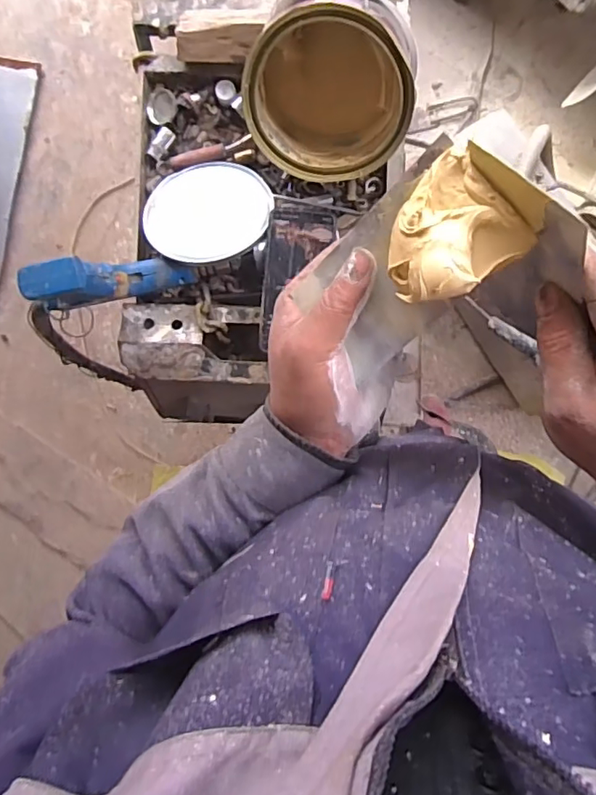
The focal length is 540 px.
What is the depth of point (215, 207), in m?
0.621
